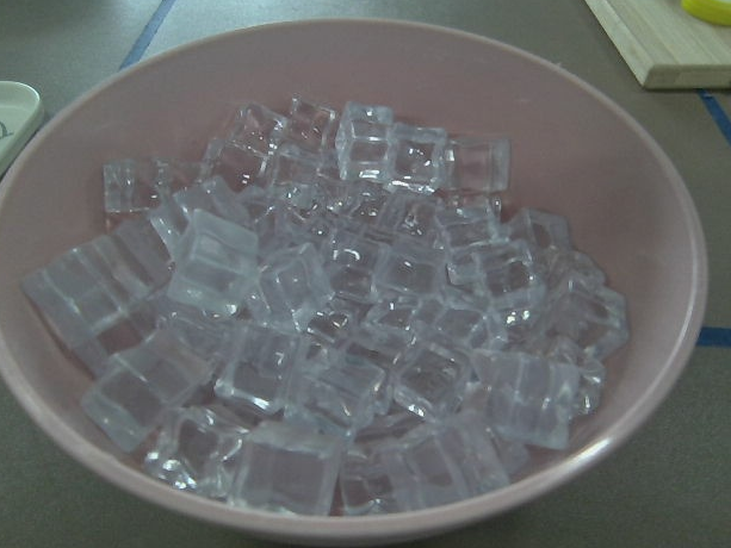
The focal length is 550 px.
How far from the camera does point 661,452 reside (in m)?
0.21

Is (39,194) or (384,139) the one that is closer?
(39,194)

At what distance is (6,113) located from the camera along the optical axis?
345 millimetres

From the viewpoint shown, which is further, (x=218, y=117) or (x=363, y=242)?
(x=218, y=117)

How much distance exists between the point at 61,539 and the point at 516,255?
187 mm

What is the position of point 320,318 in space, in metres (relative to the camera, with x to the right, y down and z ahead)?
(-0.016, 0.015, 0.192)

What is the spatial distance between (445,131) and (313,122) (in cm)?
5.6

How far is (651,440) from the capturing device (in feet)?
0.71

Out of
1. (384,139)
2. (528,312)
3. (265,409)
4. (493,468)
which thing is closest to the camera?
(493,468)

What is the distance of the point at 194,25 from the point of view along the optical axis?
1.401 feet

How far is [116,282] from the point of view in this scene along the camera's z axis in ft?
0.56

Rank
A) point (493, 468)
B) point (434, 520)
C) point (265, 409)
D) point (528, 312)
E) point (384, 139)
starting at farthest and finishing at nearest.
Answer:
point (384, 139) > point (528, 312) > point (265, 409) > point (493, 468) > point (434, 520)

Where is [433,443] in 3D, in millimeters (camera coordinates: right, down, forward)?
(19, 46, 151)

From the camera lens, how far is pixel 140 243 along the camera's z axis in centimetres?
18.1

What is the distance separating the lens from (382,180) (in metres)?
0.23

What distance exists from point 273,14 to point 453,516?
16.88 inches

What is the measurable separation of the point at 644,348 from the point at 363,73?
0.514 feet

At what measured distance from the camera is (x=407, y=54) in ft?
0.77

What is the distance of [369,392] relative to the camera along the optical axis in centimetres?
17.2

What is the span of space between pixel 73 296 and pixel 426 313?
0.11 meters

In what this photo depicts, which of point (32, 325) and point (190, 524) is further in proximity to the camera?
point (190, 524)

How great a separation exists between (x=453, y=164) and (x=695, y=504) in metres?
0.16

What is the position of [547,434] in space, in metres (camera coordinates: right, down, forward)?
(0.050, 0.044, 0.153)
